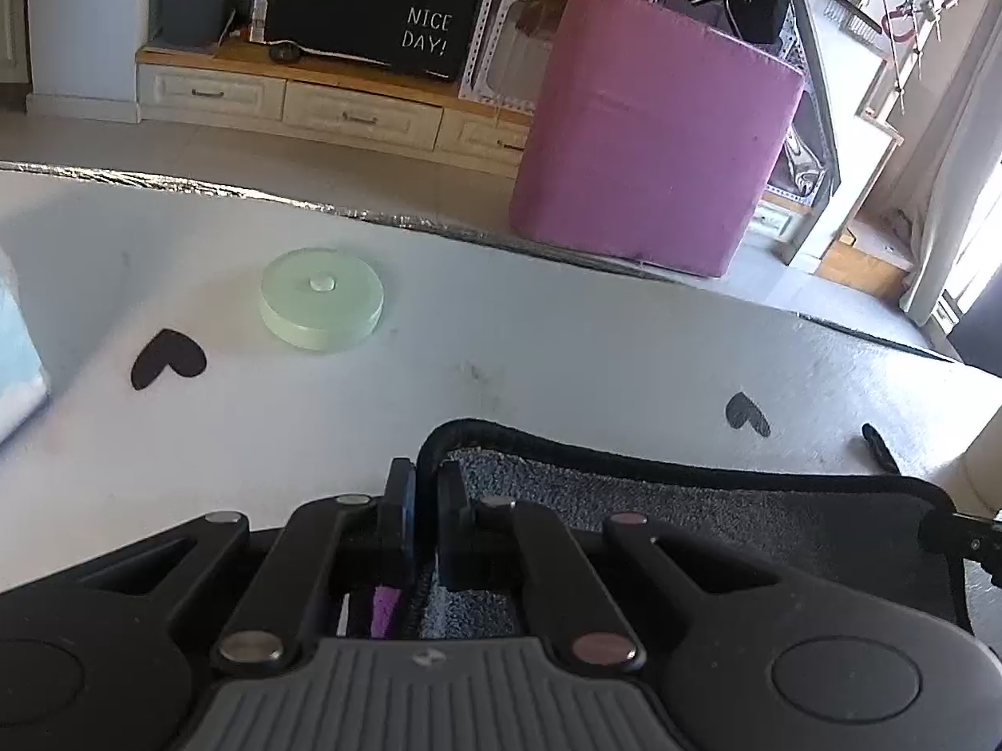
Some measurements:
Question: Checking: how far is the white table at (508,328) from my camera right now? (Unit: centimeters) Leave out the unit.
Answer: 26.1

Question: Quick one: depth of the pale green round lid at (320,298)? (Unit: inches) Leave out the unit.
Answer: 9.1

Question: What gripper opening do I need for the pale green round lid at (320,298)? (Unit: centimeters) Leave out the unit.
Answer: 5.0

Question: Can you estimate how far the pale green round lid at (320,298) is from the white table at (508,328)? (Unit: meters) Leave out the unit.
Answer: 0.084

